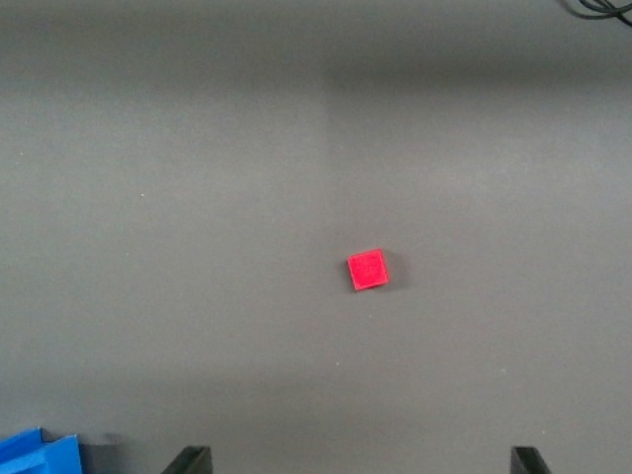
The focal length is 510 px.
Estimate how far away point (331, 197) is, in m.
0.576
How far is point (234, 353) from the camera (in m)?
0.590
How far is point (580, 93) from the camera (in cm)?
55.4
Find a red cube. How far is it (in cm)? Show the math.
Location: (369, 272)
Opposite edges: (363, 251), (372, 288)
Size in pixels = √((372 - 363)² + (288 - 251)²) = 38 px
Real size ≈ 4.2 cm
Distance from the camera = focal length × real size / size in pixels = 510 × 4.2 / 38 = 56.4 cm
